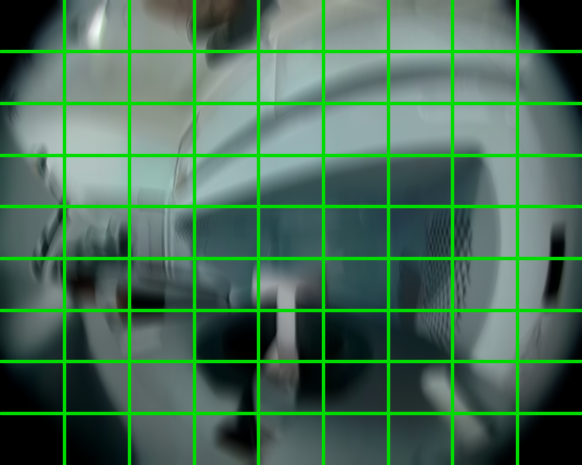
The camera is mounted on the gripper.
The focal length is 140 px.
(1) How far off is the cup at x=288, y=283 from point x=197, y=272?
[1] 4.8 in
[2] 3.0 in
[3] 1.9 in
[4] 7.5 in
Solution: 4
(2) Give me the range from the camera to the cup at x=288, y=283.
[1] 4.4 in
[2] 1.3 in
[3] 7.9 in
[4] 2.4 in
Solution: 1
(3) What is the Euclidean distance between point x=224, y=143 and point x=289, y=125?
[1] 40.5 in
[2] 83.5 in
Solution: 1
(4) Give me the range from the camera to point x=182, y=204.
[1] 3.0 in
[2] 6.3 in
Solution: 2
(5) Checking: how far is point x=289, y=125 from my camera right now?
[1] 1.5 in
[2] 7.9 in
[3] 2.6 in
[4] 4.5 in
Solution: 3
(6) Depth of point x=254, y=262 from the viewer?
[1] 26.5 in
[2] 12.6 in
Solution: 2
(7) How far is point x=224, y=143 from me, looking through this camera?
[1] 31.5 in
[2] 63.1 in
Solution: 1
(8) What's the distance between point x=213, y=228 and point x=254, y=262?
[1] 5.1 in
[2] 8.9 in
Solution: 1
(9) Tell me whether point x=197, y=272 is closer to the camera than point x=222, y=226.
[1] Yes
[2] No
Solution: 1
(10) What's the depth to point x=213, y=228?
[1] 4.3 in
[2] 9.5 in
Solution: 2
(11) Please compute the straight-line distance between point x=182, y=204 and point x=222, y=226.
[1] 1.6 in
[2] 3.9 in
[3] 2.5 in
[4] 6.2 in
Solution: 2
